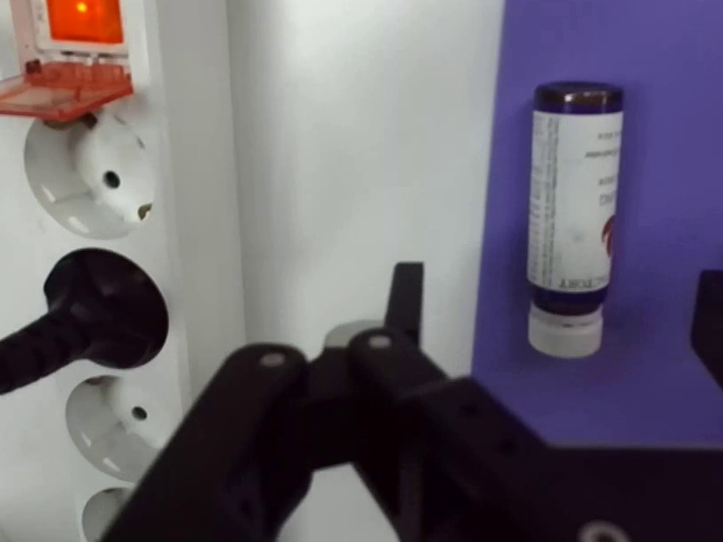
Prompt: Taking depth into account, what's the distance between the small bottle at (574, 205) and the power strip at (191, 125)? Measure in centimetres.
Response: About 11.2 cm apart.

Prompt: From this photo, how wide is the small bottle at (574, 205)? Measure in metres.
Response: 0.024 m wide.

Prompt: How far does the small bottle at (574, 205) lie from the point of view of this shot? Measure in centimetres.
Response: That's 18.6 cm.

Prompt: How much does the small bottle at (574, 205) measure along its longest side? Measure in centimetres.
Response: About 8.5 cm, I think.

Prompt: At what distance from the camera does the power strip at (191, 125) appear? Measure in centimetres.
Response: 18.8 cm from the camera.

